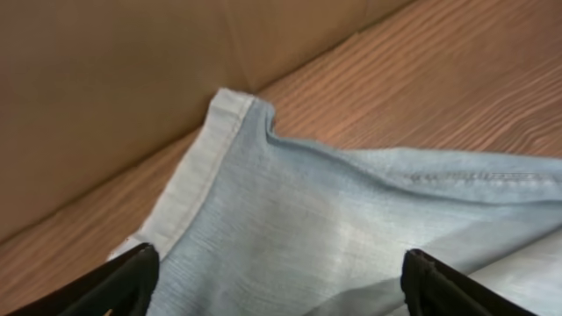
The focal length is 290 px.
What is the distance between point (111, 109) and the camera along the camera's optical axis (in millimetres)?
193

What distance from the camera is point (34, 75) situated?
146 millimetres

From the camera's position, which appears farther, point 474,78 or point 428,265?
point 474,78

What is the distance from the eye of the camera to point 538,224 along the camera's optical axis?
209 millimetres

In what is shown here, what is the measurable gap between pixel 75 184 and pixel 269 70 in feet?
0.637

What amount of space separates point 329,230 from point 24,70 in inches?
8.35

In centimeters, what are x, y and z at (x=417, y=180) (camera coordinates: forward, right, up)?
(23.1, 11.0, -1.8)

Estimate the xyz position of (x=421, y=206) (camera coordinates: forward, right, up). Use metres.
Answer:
(0.223, 0.110, -0.038)

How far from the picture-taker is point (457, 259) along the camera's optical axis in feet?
0.679

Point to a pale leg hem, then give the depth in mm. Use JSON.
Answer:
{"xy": [198, 167], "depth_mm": 258}

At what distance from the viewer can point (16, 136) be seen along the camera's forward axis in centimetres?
16.9

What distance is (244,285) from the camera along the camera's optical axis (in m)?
0.218

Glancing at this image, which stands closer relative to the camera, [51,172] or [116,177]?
[51,172]

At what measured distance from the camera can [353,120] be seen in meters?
0.257

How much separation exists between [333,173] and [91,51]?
0.607ft

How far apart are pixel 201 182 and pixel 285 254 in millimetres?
96

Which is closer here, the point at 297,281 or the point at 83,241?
the point at 297,281

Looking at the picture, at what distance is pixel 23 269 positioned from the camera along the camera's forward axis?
0.799 ft
